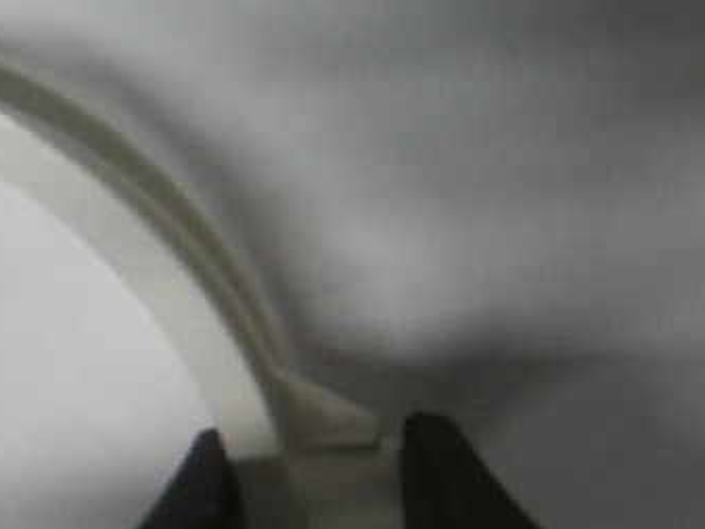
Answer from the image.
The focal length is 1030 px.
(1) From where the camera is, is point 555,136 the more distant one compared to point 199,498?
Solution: Yes.
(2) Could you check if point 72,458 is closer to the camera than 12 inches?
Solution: Yes.
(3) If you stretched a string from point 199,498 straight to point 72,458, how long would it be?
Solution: From point 199,498 to point 72,458 it is 1.8 inches.
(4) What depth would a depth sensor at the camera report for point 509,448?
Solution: In camera coordinates, point 509,448 has a depth of 5.2 inches.
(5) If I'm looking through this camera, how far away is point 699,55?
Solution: From the viewpoint of this photo, point 699,55 is 4.8 inches away.
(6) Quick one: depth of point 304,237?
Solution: The camera sees point 304,237 at a depth of 5.1 inches.
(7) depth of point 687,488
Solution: Looking through the camera, point 687,488 is about 5.2 inches away.
